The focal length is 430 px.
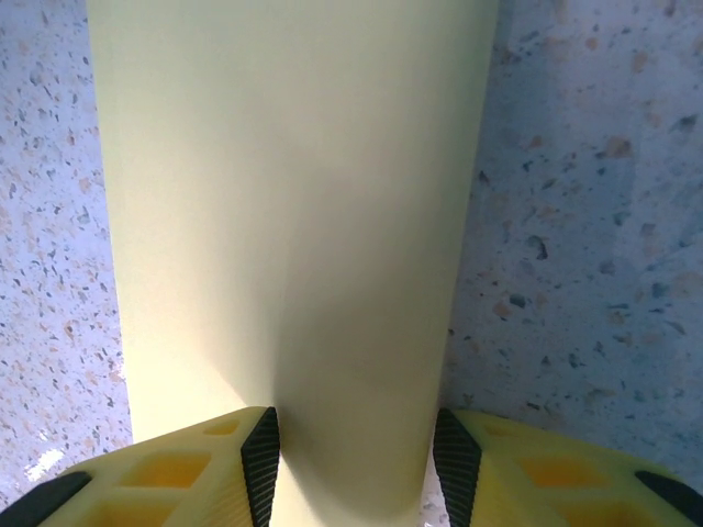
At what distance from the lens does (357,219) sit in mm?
78

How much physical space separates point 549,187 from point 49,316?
5.59 inches

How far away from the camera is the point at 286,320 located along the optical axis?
9.1cm

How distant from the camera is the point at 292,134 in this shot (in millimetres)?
78

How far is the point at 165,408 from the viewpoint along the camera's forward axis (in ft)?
0.394

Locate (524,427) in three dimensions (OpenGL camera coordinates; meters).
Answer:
(0.031, -0.029, -0.077)

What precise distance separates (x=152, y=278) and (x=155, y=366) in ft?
0.086

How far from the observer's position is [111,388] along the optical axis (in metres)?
0.130

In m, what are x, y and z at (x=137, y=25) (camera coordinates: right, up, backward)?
(-0.044, 0.050, -0.088)

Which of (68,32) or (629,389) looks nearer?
(629,389)

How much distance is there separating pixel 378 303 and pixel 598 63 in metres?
0.053

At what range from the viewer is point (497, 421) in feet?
0.262

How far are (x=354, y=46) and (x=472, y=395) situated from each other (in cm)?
6.9

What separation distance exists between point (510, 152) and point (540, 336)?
34 millimetres

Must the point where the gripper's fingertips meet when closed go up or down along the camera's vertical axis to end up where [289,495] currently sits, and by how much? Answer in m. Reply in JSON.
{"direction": "down", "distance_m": 0.022}

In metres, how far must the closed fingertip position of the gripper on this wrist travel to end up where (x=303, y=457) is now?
0.019

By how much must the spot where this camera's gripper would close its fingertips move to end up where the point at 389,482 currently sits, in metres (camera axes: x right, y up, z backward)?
(0.007, -0.014, -0.004)

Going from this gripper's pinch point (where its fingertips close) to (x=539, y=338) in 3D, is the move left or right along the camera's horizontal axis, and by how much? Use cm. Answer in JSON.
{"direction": "right", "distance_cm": 3.3}

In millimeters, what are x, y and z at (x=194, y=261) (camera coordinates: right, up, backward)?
(-36, 1, -98)

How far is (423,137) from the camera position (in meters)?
0.071

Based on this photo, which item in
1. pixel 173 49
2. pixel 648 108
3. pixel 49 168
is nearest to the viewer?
pixel 648 108

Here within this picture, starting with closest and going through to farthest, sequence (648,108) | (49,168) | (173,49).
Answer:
(648,108)
(173,49)
(49,168)

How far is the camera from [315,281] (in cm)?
8.6

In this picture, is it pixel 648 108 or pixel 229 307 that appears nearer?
pixel 648 108

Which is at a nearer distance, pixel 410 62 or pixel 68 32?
pixel 410 62

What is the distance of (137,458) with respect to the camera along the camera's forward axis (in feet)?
0.220
